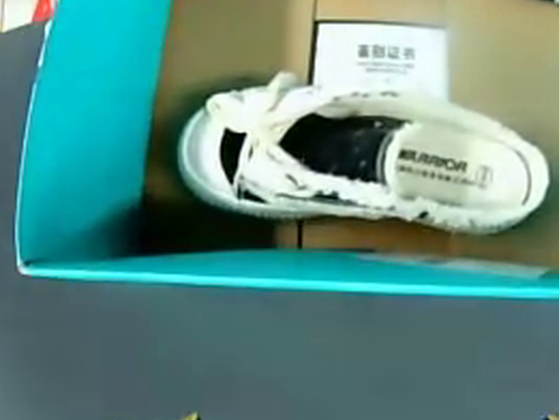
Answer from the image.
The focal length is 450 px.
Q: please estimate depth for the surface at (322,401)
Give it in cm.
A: 33.4cm
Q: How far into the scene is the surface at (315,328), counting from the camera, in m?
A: 0.342m
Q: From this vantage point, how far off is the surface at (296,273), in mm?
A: 215mm
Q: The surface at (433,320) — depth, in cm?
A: 32.4cm
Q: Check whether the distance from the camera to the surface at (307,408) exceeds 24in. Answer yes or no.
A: No
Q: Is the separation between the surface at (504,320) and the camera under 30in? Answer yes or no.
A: Yes
